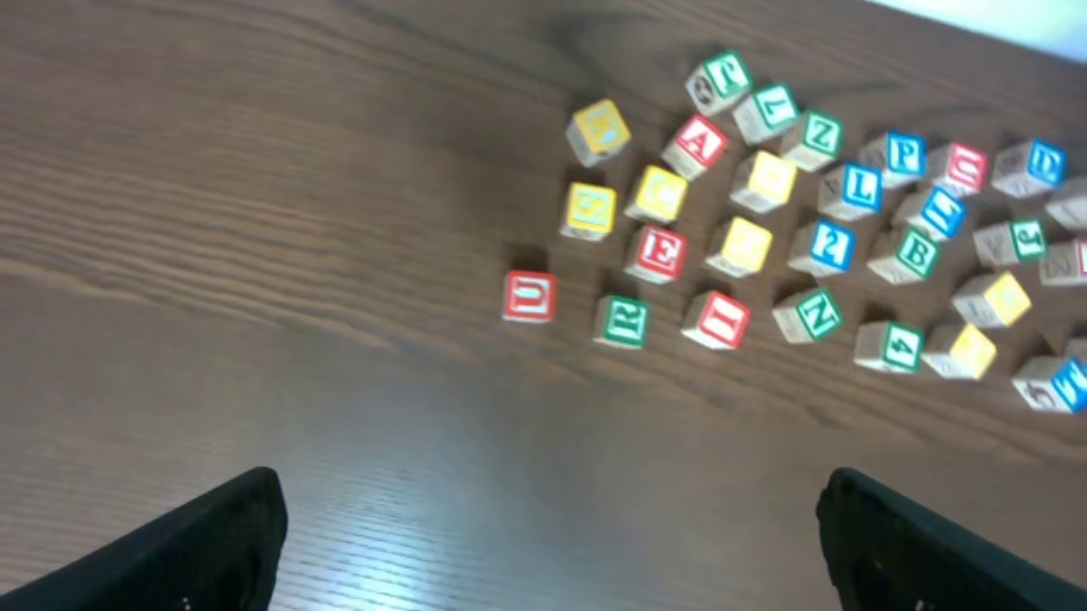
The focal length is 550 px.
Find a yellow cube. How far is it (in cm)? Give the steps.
Location: (654, 204)
Edges: (648, 220), (670, 174)
Size in the image = sqrt((670 - 648)**2 + (220 - 174)**2) = 51 px
Actual size ~ 3.4 cm
Distance = focal length * actual size / size in the image = 550 * 3.4 / 51 = 36.7 cm
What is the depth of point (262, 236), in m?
0.364
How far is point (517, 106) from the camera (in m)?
0.399
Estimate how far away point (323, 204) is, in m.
0.372
